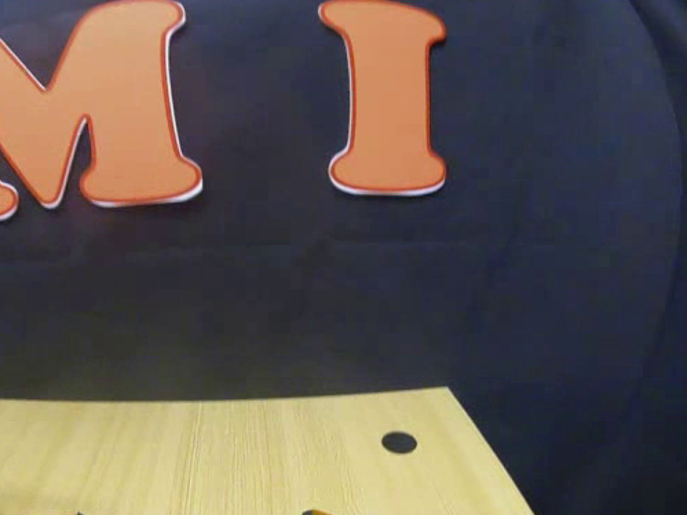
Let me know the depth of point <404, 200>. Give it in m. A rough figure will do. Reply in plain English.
Point <404, 200> appears at a camera distance of 0.58m.

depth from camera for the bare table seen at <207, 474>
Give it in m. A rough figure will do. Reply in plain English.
The range from the camera to the bare table seen at <207, 474> is 0.49m.

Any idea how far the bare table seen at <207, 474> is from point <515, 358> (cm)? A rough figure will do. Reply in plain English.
From the bare table seen at <207, 474> to point <515, 358> it is 55cm.

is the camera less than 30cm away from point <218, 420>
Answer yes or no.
no

